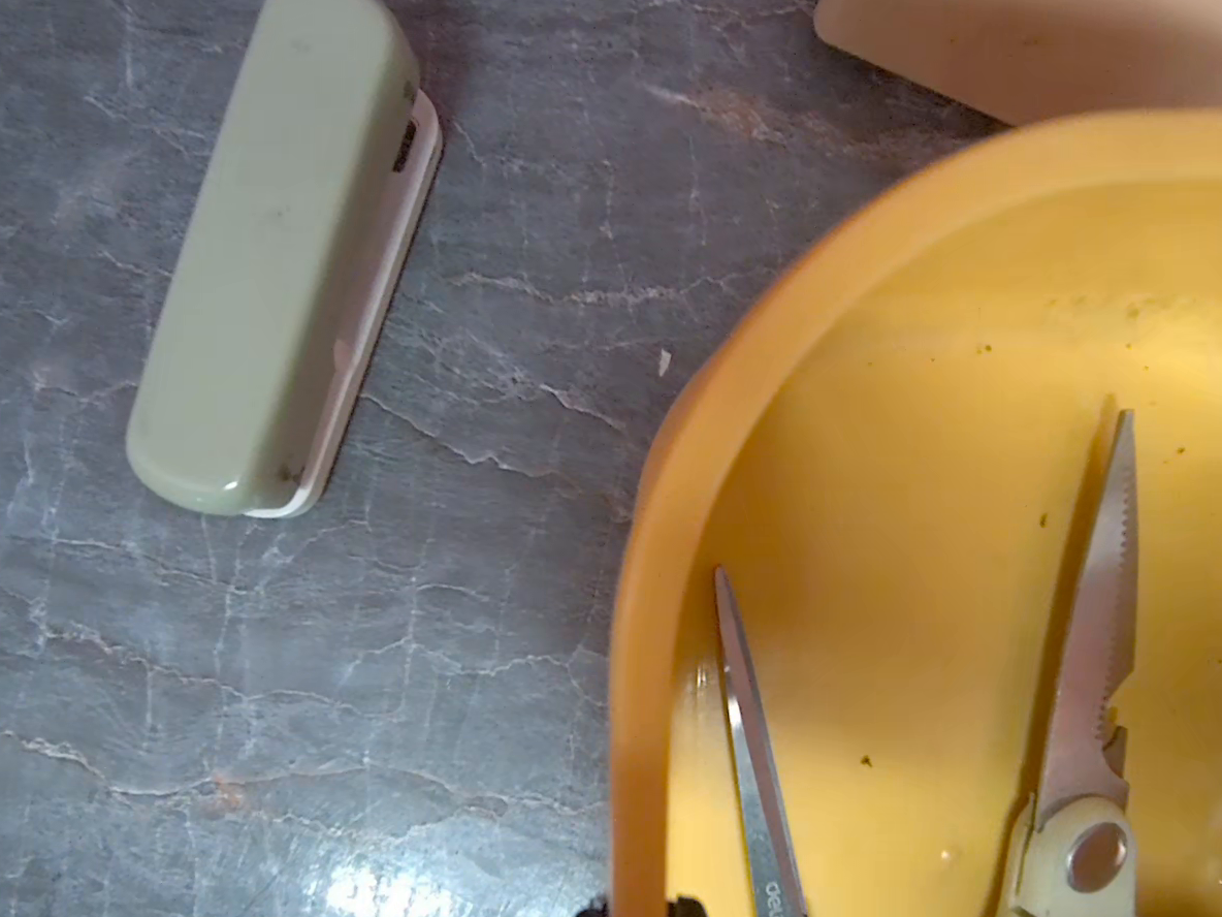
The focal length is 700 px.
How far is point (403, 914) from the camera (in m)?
0.18
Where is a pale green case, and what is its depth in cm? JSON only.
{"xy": [289, 250], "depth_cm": 13.9}
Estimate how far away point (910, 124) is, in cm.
18.7
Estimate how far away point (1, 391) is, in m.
0.17
